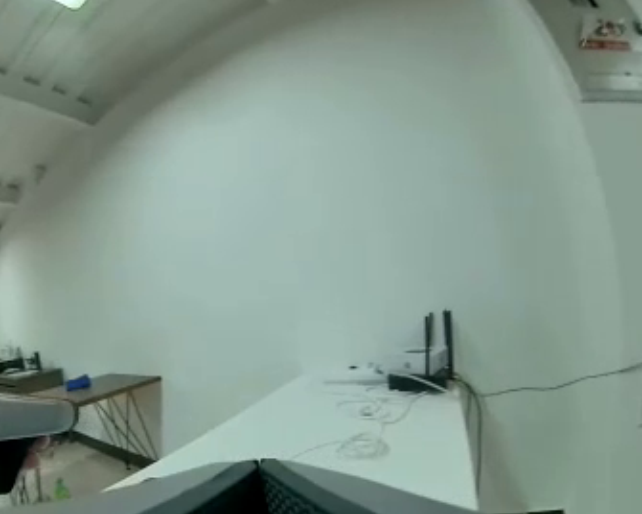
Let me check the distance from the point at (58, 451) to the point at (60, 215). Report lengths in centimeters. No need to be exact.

approx. 203 cm

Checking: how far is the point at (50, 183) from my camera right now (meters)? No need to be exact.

approx. 1.96 m

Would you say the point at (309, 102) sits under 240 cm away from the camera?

yes

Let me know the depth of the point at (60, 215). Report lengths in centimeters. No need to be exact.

approx. 183 cm

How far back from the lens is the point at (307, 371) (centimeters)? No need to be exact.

approx. 112 cm

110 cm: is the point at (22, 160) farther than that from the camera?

yes

